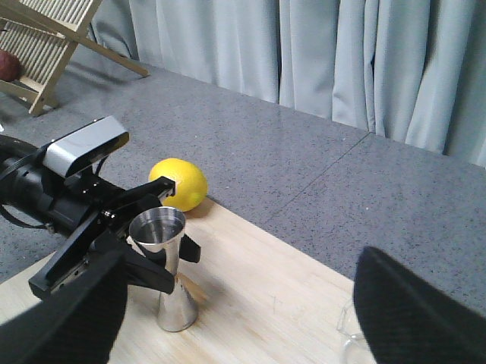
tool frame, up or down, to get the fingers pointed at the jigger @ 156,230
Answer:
You'd move down.
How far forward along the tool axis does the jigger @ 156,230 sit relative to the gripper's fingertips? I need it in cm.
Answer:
18.5 cm in the pointing direction.
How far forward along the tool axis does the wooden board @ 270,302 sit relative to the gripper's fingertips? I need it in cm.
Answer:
20.5 cm in the pointing direction.
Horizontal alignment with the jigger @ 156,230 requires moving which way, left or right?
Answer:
Left!
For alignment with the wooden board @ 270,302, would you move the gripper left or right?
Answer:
I'd say right.
